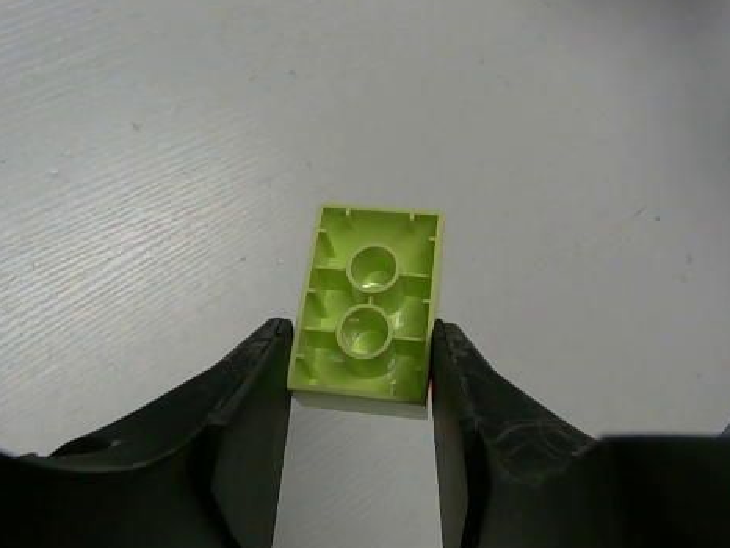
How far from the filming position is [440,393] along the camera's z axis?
119 mm

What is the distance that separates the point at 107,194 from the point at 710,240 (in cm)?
40.2

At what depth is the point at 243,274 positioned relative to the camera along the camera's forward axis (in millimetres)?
317

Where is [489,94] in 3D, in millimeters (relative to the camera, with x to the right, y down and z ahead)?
(80, -115, 391)

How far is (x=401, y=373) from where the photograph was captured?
139 mm

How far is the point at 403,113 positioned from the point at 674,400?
0.847 ft

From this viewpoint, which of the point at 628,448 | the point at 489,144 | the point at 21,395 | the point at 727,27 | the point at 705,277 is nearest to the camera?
the point at 628,448

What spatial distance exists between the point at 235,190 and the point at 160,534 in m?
0.274

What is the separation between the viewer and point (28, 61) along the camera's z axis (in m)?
0.299

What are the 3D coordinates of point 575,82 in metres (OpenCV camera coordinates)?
(0.146, -0.133, 0.419)

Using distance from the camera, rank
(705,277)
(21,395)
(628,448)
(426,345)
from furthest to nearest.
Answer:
(705,277) > (21,395) > (426,345) > (628,448)

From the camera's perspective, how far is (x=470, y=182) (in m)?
0.375

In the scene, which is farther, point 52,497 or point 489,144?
point 489,144

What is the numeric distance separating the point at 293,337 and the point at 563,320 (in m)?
0.276

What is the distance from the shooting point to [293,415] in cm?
31.4

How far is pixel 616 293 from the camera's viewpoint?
39.9 cm

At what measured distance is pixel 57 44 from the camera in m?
0.305

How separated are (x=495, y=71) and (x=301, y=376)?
317 millimetres

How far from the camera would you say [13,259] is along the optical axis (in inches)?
11.12

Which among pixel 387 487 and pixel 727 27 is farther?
pixel 727 27

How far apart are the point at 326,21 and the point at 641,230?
251 millimetres

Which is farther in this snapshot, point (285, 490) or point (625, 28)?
point (625, 28)

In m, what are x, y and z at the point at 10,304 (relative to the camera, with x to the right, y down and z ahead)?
(-0.159, 0.014, 0.279)
